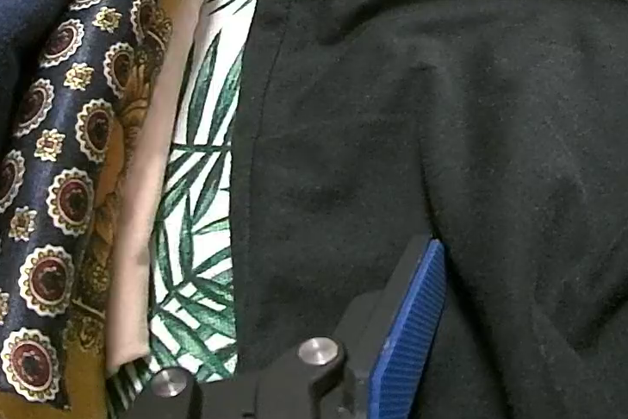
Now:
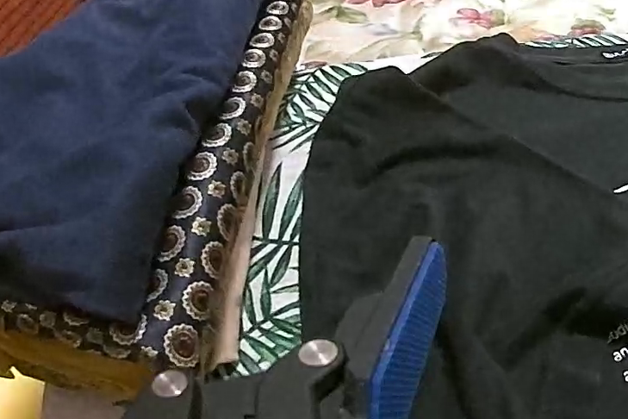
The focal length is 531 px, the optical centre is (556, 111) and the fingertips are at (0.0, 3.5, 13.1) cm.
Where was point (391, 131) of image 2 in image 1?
out of view
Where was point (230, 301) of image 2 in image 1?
[126, 258]
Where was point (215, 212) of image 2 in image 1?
[74, 117]
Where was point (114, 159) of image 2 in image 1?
out of view
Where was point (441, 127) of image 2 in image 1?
out of view
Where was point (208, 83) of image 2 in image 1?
out of view
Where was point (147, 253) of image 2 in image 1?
out of view
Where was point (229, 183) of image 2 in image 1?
[101, 63]
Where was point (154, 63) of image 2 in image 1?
out of view
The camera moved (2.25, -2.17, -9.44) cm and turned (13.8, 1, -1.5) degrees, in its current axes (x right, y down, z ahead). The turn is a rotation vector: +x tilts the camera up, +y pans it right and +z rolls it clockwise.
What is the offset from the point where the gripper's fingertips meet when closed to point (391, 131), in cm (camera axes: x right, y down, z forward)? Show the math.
Match in image 1: out of view, so can't triangulate
Estimated depth ≈ 27.4 cm
Right of the camera ≈ -8.9 cm
Down from the camera ≈ 1.0 cm
From the fingertips = (right, down, depth) − fingertips = (-8.9, 1.0, 27.4) − (0.0, 3.5, 13.1) = (-8.9, -2.5, 14.3) cm
Between the fingers? no
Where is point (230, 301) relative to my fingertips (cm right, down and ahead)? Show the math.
Match in image 1: (126, 258)
Lens distortion: too large to triangulate
Estimated depth ≈ 18.1 cm
Right of the camera ≈ -13.7 cm
Down from the camera ≈ 7.9 cm
From the fingertips = (right, down, depth) − fingertips = (-13.7, 7.9, 18.1) − (0.0, 3.5, 13.1) = (-13.7, 4.4, 5.0) cm
Between the fingers? no
